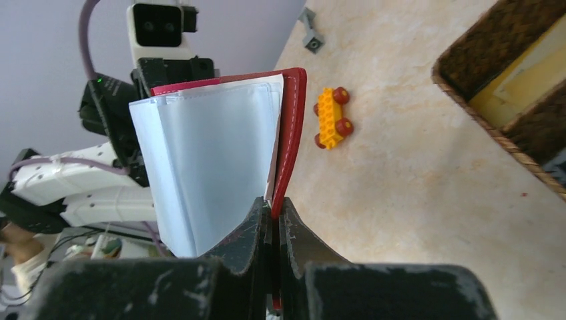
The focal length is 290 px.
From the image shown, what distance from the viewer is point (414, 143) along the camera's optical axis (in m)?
0.347

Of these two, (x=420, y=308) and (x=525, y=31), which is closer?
(x=420, y=308)

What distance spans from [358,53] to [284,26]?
376 millimetres

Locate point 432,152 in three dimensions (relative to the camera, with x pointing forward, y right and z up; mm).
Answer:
(324, 169, 11)

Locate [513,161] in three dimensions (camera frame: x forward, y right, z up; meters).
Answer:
(0.257, 0.208, 0.001)

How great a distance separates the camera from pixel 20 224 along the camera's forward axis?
0.444 m

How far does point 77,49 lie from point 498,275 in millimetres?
810

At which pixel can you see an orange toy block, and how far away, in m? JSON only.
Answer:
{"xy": [332, 118], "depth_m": 0.449}

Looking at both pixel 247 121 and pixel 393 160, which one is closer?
pixel 247 121

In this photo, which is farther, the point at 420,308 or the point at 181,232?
the point at 181,232

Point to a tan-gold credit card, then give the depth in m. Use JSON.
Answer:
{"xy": [528, 80], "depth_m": 0.256}

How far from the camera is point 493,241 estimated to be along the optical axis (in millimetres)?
250

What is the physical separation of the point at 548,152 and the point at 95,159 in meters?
0.517

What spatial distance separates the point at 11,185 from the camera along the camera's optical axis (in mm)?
417

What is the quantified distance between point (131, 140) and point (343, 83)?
0.348 meters

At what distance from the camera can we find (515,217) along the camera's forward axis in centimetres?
24.3

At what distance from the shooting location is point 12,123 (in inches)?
24.19

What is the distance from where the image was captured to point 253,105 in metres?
0.139

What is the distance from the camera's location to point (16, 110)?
2.000 feet
